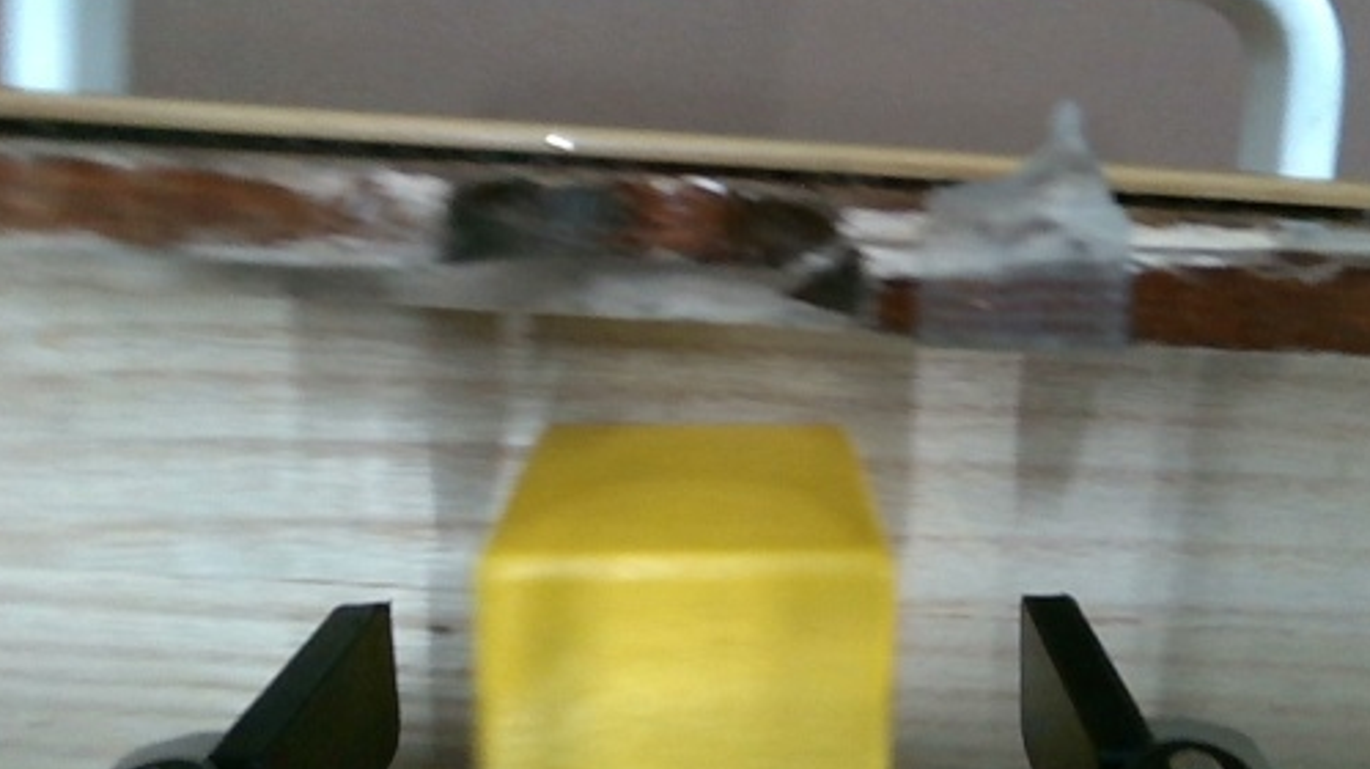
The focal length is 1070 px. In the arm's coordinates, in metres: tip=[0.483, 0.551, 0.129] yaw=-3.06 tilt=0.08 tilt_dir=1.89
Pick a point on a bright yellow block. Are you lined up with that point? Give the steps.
Bright yellow block: pixel (682, 578)
Where the gripper would land: (708, 619)
Gap right in the image ≈ -0.001 m
Gap up in the image ≈ 0.028 m
Image right, in the arm's axes = (cos(yaw), sin(yaw)) = (cos(-3.06), sin(-3.06)) = (-0.997, -0.082)
Image up, in the arm's axes = (-sin(yaw), cos(yaw)) = (0.082, -0.997)
Move = gap right × image right + gap up × image up = -0.001 × (-0.997, -0.082) + 0.028 × (0.082, -0.997) = (0.003, -0.028) m
New position = tip + move = (0.483, 0.551) + (0.003, -0.028) = (0.486, 0.523) m
Distance to move = √(0.003² + (-0.028)²) = 0.028 m
Lined up (within 0.02 m)? 0.028 ≥ 0.02, so no
